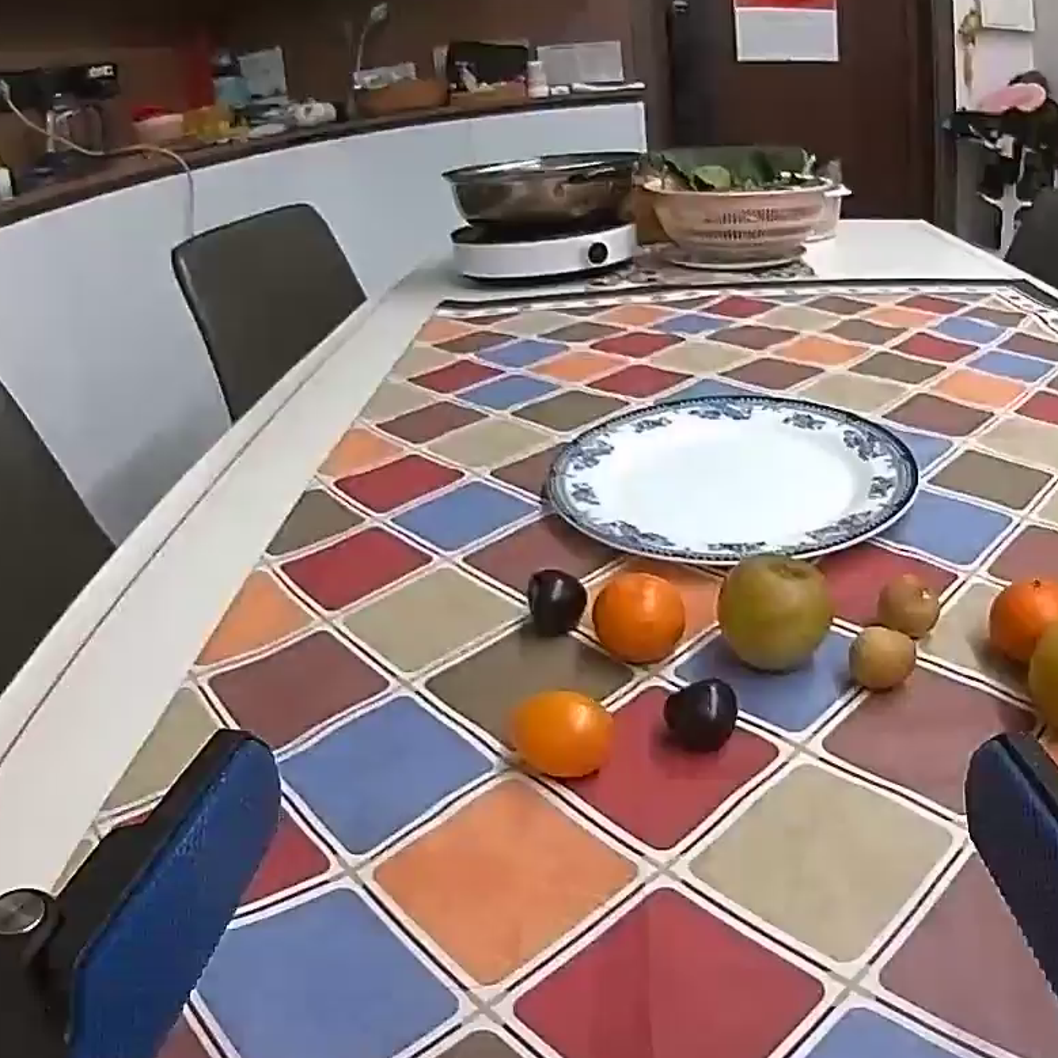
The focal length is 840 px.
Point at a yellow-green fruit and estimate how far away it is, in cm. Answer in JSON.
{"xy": [770, 610], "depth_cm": 32.5}
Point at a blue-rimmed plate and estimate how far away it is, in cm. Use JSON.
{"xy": [734, 476], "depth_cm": 50.7}
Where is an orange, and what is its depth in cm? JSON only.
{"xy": [634, 610], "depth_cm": 34.7}
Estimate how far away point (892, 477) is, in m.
0.467
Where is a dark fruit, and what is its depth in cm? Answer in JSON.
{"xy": [696, 715], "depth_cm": 30.2}
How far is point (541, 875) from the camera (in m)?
0.259
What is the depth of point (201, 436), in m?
1.422
